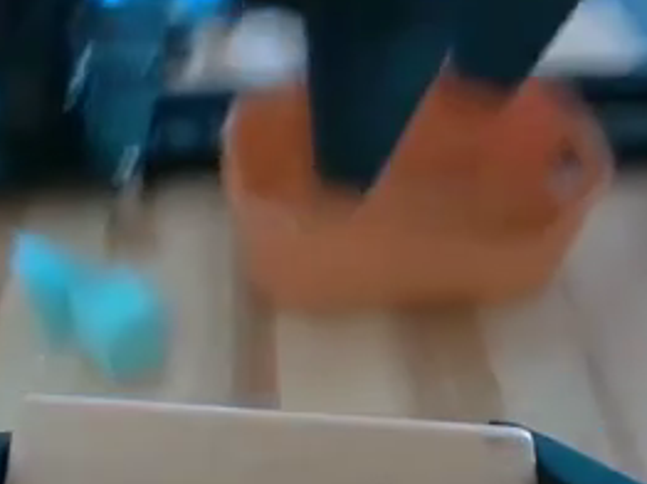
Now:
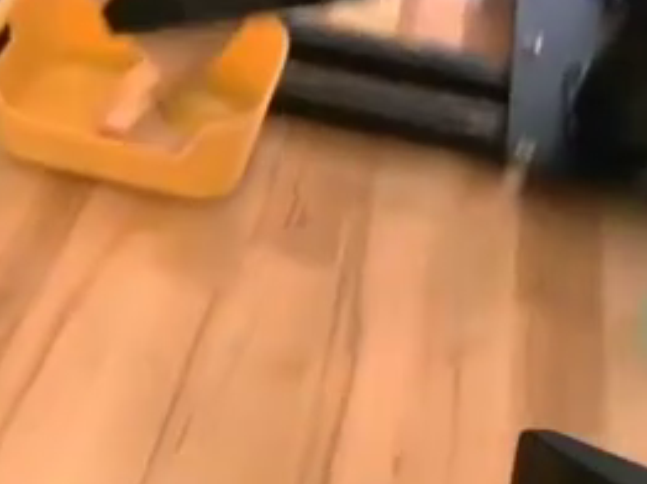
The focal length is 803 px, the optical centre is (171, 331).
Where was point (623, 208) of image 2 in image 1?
[54, 199]
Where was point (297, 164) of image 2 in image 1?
out of view
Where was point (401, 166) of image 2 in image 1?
out of view
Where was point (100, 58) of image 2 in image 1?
out of view
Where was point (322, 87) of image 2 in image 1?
out of view
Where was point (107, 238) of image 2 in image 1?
out of view
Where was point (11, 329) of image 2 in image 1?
out of view
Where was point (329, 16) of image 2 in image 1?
out of view
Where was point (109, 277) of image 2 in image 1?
out of view
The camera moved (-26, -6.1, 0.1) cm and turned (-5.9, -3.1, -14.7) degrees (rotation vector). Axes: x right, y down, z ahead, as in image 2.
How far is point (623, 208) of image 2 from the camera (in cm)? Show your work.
In image 1: (54, 199)
Lens distortion: small
With the camera's turn undone = (54, 199) rotated by (5.9, 3.1, 14.7) degrees = (144, 94)
Disparity in x = 144 - 623 = -479 px
Pixels from centre = 144 - 171 = -27 px
Depth = (focal length · move right - pixels from centre · move ahead) / disparity = (803 · (-26) - (-27) · 0.1) / (-479) = (-20878 - (-2.7)) / (-479) = -20875.3 / (-479) = 43.6 cm
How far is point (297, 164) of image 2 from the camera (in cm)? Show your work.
In image 1: out of view, so can't triangulate
Depth ≈ 44.2 cm
